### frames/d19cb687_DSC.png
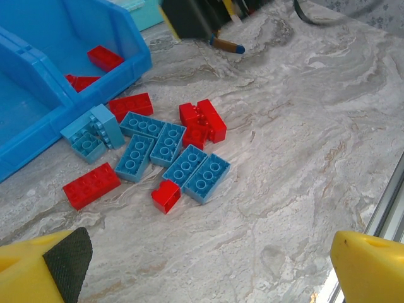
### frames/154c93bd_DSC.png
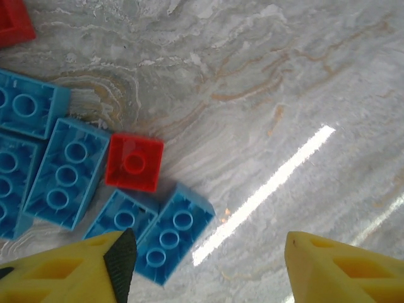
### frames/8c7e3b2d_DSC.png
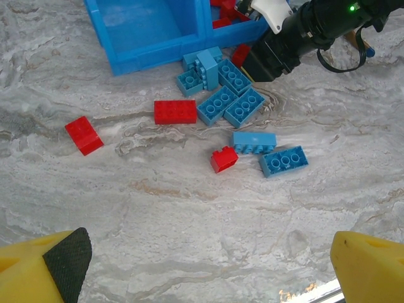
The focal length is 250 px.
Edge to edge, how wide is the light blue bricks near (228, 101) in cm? 3.3
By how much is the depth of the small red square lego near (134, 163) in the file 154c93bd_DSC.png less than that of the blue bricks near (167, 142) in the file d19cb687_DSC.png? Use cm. 20.7
